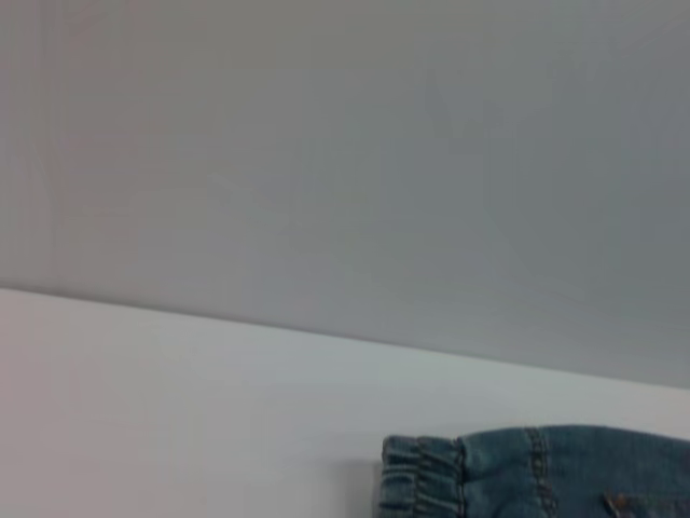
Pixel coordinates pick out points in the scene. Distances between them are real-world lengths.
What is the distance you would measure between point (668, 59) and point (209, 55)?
259mm

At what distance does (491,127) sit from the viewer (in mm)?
396

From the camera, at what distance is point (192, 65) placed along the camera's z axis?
1.273 ft

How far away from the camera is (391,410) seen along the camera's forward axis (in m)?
0.410

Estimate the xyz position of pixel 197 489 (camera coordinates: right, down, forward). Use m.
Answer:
(-0.075, 0.122, 0.354)

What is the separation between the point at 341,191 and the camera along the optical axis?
0.425 metres

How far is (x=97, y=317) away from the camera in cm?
44.7

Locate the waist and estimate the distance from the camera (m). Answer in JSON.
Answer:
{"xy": [427, 481], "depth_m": 0.364}

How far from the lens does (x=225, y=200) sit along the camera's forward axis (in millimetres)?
434

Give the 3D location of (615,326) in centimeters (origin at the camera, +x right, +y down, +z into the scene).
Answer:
(19.6, 4.6, 46.9)

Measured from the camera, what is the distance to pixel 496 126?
0.395 m

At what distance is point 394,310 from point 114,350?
0.190m

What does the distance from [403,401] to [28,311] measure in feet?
0.850

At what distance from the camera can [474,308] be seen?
1.531 feet

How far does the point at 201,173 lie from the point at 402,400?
195 millimetres
